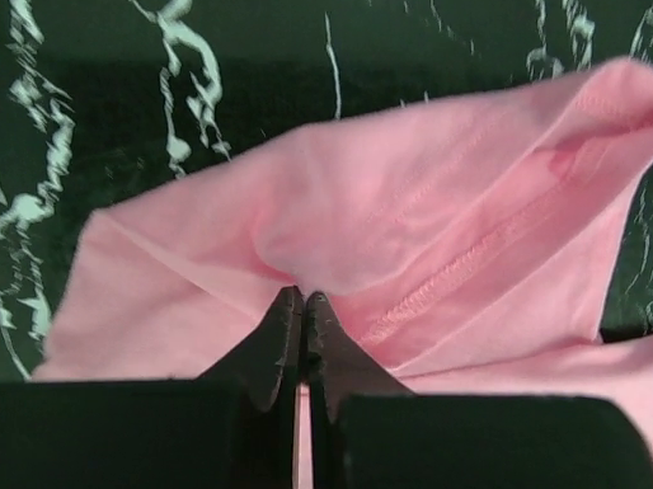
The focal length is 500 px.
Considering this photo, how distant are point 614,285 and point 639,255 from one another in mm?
14

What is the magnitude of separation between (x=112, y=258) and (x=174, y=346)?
0.124 ft

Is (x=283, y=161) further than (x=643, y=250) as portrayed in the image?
No

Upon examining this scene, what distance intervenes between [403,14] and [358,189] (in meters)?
0.06

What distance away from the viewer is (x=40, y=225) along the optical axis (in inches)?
6.62

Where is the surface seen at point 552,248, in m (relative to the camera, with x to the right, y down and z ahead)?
(0.077, 0.001, 0.170)

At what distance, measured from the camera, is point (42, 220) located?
0.551ft

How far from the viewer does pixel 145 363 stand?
0.17 meters

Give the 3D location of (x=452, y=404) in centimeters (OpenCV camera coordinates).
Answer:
(0.8, 1.1, 3.3)

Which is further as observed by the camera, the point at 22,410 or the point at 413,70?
the point at 413,70

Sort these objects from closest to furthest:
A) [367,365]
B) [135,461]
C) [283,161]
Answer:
[135,461] → [367,365] → [283,161]

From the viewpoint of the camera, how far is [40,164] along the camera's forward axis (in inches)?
6.48

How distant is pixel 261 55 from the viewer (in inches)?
6.48

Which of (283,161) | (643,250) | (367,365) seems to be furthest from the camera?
(643,250)

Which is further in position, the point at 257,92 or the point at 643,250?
the point at 643,250

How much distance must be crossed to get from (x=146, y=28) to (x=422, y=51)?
0.09 metres

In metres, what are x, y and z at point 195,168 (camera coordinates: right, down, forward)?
(-0.045, -0.026, 0.169)

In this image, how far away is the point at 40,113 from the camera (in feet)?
0.53

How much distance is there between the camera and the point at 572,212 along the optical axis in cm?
17.0

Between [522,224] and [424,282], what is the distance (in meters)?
0.04

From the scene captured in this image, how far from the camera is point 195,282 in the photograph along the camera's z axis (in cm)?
16.9

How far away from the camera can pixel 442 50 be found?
17.0 centimetres
